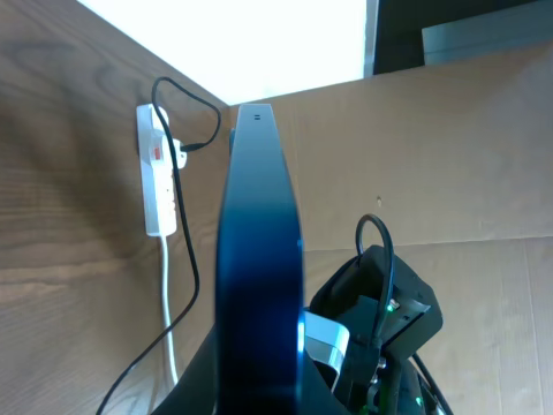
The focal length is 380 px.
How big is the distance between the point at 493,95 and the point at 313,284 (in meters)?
0.587

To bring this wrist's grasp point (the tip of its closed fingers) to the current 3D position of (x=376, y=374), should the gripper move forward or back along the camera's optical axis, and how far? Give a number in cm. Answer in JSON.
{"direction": "forward", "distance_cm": 18.0}

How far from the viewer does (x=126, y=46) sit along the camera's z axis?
555 millimetres

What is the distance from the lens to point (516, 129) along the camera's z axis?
0.835 meters

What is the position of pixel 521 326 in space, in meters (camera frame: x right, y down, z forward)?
(0.523, 0.256, 0.842)

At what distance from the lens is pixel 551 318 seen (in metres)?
0.828

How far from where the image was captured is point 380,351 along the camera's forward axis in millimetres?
279

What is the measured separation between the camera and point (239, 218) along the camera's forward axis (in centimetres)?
6.3

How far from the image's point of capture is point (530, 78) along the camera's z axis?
0.823 metres

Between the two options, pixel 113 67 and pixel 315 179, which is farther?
pixel 315 179

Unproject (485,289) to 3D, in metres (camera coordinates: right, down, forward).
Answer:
(0.459, 0.182, 0.861)

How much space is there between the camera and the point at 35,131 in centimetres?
37.0

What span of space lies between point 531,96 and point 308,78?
47.0 cm

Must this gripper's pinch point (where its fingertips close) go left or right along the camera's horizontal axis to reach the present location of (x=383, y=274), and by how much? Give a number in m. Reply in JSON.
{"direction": "right", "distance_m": 0.083}

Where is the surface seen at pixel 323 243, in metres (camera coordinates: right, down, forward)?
(0.114, 0.091, 0.952)

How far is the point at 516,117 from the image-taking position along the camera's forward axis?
0.834 m

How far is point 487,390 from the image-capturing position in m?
0.856

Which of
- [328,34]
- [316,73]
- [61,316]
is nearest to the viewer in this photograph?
[61,316]

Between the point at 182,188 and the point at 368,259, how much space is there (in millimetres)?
497

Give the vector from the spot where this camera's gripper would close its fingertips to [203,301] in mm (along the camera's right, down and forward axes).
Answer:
(-139, 154, 645)

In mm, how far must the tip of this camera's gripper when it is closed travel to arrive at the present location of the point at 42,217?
364

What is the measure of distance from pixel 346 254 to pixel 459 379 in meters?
0.370

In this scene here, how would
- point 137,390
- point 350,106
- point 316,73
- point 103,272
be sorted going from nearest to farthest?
point 103,272 → point 137,390 → point 316,73 → point 350,106

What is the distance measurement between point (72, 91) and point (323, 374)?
42.6 centimetres

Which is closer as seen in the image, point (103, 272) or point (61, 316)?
point (61, 316)

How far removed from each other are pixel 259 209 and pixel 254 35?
0.643m

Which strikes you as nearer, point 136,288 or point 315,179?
point 136,288
